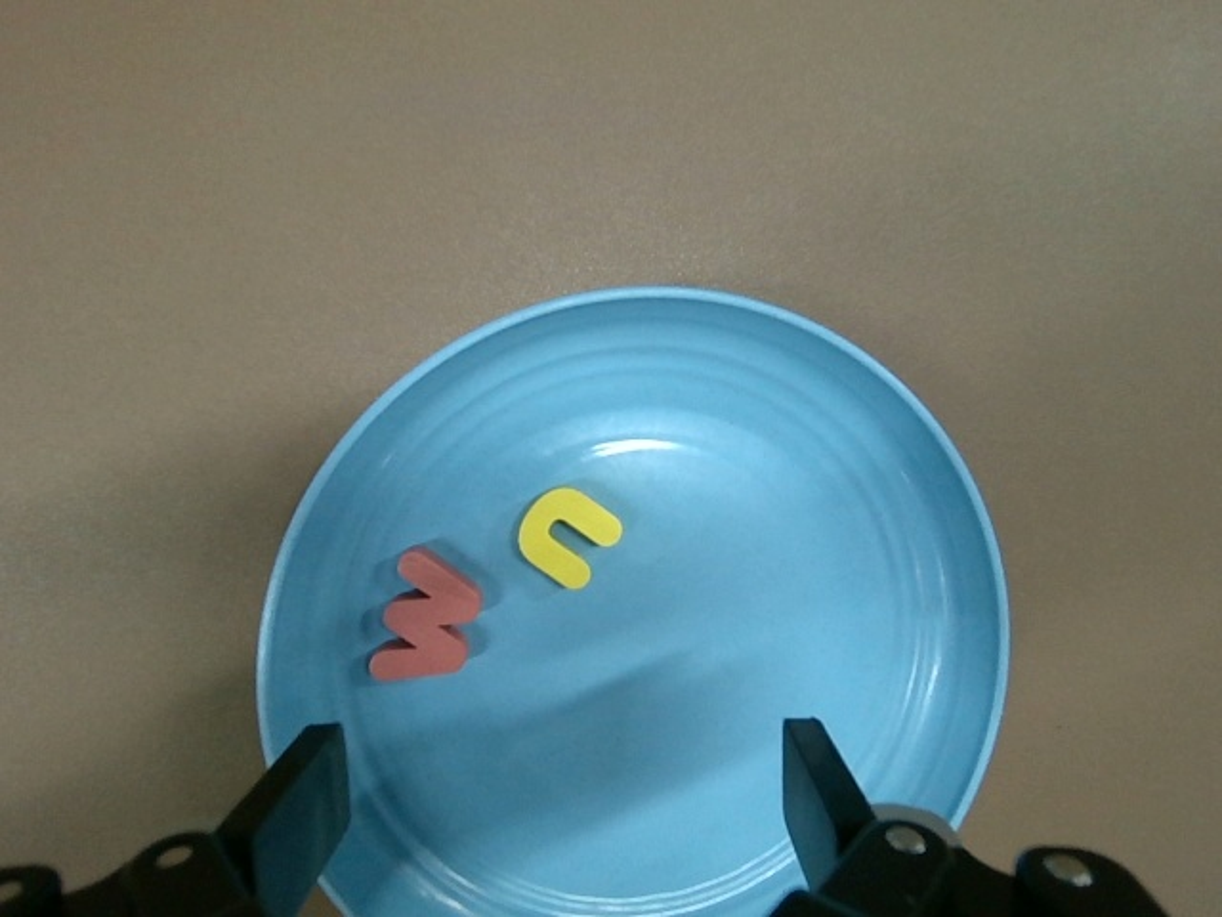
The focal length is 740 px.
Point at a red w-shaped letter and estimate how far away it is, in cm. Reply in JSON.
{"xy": [424, 618], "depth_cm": 19.4}
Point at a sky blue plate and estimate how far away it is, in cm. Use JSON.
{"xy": [802, 516], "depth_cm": 21.2}
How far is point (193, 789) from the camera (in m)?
0.198
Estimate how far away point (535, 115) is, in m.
0.199
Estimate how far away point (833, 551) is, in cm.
21.4
